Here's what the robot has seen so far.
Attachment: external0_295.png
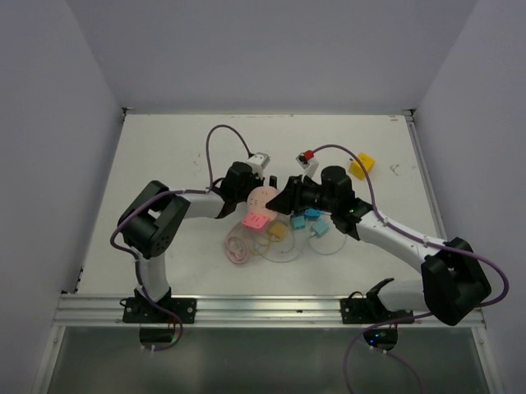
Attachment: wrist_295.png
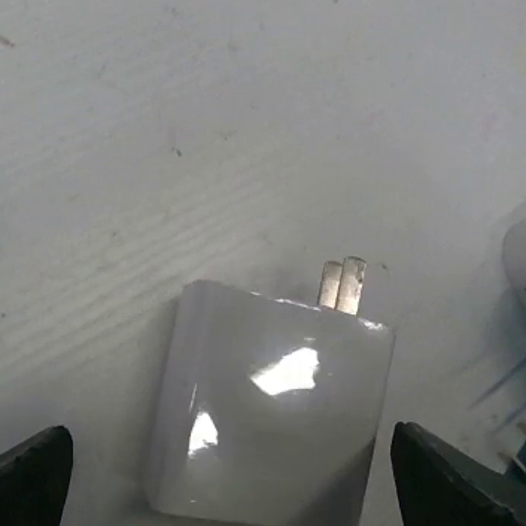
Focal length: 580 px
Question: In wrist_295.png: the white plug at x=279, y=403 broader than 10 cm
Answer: No.

